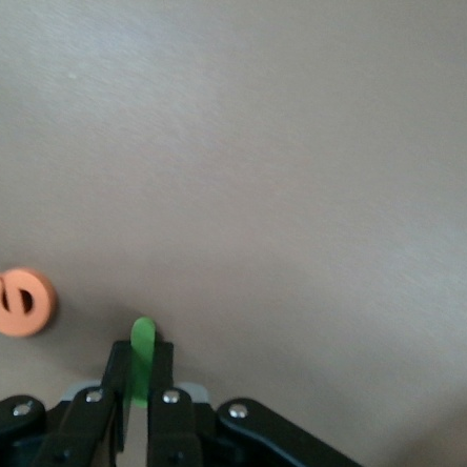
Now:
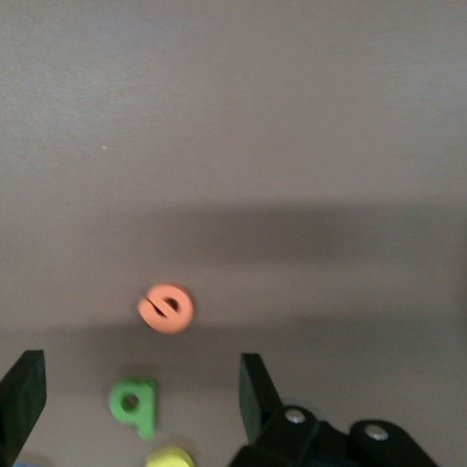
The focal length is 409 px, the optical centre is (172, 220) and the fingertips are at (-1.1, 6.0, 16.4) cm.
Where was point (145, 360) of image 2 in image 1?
out of view
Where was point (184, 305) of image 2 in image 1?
[40, 309]
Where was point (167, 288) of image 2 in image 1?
[31, 279]
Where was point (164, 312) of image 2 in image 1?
[10, 306]
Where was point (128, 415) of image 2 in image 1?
out of view
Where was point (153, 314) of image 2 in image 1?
out of view
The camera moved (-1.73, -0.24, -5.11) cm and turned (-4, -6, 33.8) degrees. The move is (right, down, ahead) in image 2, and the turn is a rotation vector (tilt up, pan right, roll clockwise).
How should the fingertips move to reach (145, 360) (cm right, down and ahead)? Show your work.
Same point in image 1: out of view, so can't triangulate
Depth ≈ 22.4 cm
Right of the camera = (x - centre x) · depth / focal length = (145 - 172) · 22.4 / 409 = -1.5 cm
Down from the camera = (y - centre y) · depth / focal length = (360 - 220) · 22.4 / 409 = 7.7 cm
From the fingertips = (right, down, depth) - fingertips = (-1.5, 7.7, 22.4) - (-1.1, 6.0, 16.4) = (-0.4, 1.7, 6.0) cm
Between the fingers? no
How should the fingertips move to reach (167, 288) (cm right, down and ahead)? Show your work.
Same point in image 1: (31, 279)
Lens distortion: small
Without the rotation = (31, 279) rotated by (4, 6, -33.8) degrees = (122, 304)
Parallax in x = 122 - 167 = -45 px
Pixels from centre = 122 - 172 = -50 px
Depth = (focal length · move right - pixels from centre · move ahead) / parallax = (409 · (-1.73) - (-50) · (-5.11)) / (-45) = (-707.57 - 255.5) / (-45) = -963.07 / (-45) = 21.4 cm
Right of the camera = (x - centre x) · depth / focal length = (167 - 172) · 21.4 / 409 = -0.3 cm
Down from the camera = (y - centre y) · depth / focal length = (288 - 220) · 21.4 / 409 = 3.6 cm
From the fingertips = (right, down, depth) - fingertips = (-0.3, 3.6, 21.4) - (-1.1, 6.0, 16.4) = (0.8, -2.4, 5.0) cm
Between the fingers? no
